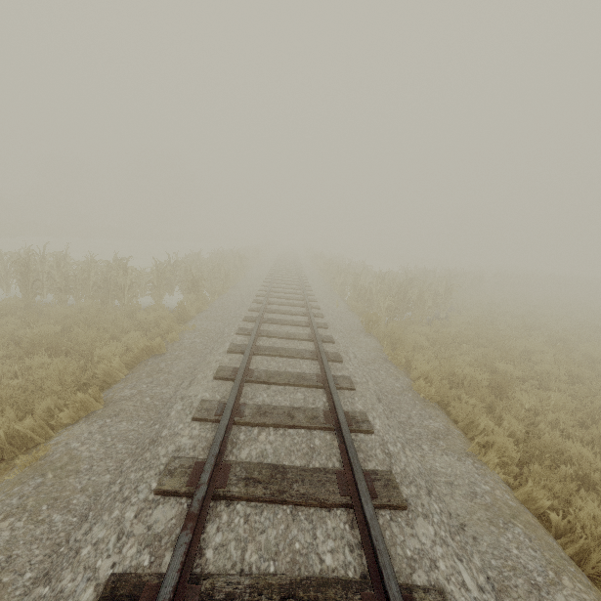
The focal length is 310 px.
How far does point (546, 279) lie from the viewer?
101 ft

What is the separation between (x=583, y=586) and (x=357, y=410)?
273 cm

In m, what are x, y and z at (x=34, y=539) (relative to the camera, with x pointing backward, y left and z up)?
(-2.63, 2.25, -2.02)

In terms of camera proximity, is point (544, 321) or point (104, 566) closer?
point (104, 566)

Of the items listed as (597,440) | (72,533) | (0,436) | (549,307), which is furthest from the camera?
(549,307)

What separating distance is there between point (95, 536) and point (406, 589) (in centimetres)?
253

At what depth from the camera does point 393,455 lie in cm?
396

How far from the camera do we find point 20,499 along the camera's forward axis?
118 inches

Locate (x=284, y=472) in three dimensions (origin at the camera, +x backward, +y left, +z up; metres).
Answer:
(-3.40, 0.17, -1.87)

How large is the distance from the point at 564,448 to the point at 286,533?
5.28 meters

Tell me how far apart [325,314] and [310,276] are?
419 inches

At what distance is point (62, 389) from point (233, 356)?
2.92 metres

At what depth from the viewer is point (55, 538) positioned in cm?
265

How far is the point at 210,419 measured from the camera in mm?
4196

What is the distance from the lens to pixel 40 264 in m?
11.3

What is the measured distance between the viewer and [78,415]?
14.8 feet

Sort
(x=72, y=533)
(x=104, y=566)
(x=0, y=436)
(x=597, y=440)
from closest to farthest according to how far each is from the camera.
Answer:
(x=104, y=566) → (x=72, y=533) → (x=0, y=436) → (x=597, y=440)

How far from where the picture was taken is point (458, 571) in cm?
263

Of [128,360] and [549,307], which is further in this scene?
[549,307]

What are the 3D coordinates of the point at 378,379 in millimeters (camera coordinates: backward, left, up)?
(-6483, -1618, -1640)

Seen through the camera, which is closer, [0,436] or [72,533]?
[72,533]
